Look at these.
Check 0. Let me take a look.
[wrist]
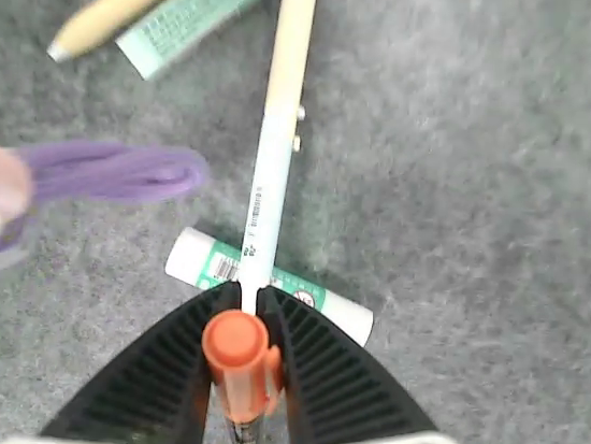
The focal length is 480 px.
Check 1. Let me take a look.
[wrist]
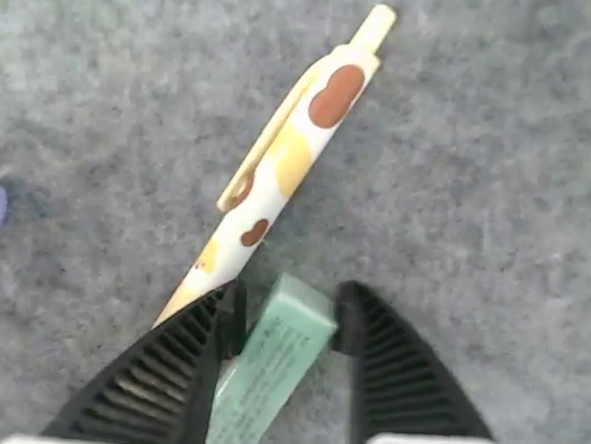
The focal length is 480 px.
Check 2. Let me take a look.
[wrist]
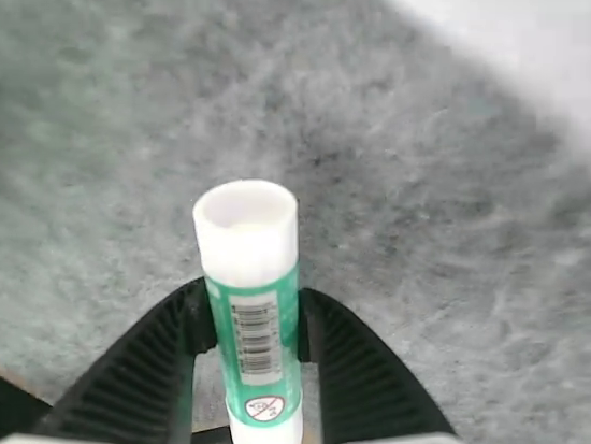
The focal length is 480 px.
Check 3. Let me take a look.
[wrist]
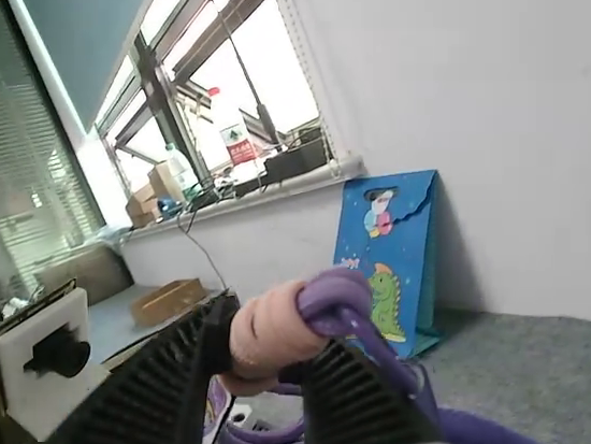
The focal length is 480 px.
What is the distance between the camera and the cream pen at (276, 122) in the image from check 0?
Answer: 165 mm
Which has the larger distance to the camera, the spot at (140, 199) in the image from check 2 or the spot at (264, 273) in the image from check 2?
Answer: The spot at (140, 199) in the image from check 2
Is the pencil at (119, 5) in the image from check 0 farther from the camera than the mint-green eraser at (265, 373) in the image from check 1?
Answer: Yes
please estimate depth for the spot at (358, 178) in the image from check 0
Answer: 194 mm
